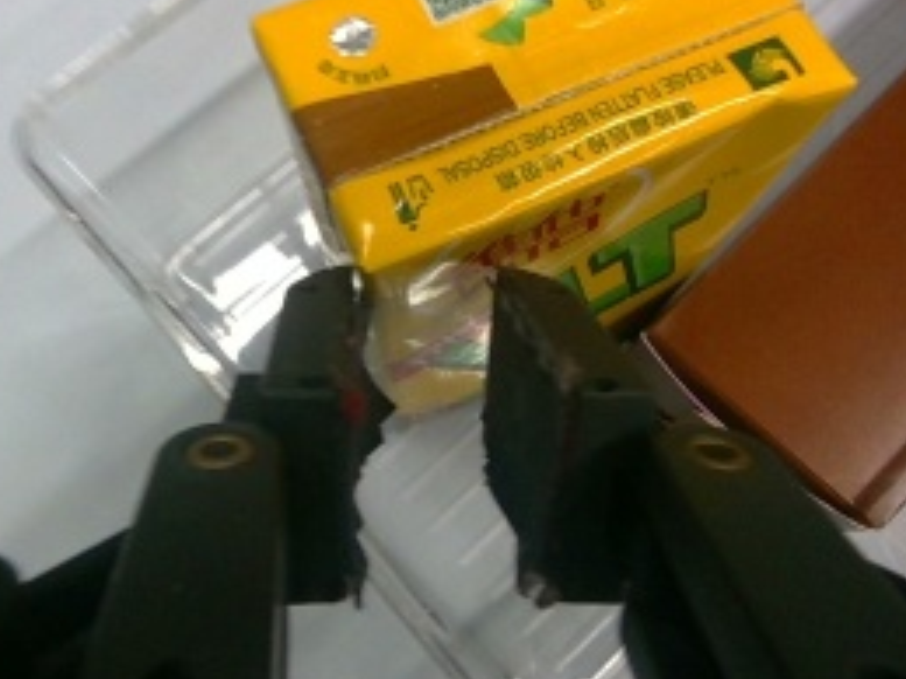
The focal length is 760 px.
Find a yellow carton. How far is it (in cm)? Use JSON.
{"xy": [561, 89], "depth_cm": 10.9}
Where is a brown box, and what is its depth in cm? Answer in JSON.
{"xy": [865, 320], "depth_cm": 13.1}
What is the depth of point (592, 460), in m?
0.077
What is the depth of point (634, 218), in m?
0.120
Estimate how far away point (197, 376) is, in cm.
20.5
